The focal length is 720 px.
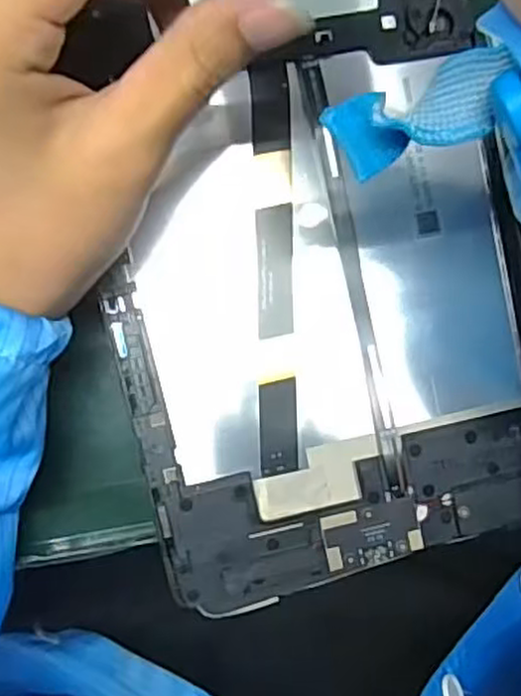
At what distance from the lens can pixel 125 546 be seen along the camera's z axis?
0.29 m

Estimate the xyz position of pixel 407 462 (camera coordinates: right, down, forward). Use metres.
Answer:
(0.055, 0.043, 0.262)

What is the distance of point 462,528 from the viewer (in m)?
0.26

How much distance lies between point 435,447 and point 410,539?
0.04 meters

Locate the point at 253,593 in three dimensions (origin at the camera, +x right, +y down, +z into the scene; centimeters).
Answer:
(-0.2, 9.2, 26.1)

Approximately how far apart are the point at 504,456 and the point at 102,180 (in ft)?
0.56

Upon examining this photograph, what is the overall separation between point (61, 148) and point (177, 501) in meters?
0.12

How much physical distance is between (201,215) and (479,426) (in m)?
0.14

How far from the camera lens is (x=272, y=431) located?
10.40 inches

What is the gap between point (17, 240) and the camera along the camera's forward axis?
0.681ft

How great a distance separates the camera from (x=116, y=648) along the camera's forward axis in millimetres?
382

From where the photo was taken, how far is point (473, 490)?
264mm

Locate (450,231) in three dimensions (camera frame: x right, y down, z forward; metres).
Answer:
(0.071, -0.042, 0.268)

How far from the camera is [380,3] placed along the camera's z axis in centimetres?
26.9

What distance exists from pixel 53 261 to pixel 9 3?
6.4 centimetres

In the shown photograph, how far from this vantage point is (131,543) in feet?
0.94

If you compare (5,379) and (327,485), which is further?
(327,485)

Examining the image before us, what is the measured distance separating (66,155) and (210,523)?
13.2cm

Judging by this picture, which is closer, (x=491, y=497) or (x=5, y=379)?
(x=5, y=379)

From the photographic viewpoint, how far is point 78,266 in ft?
0.72
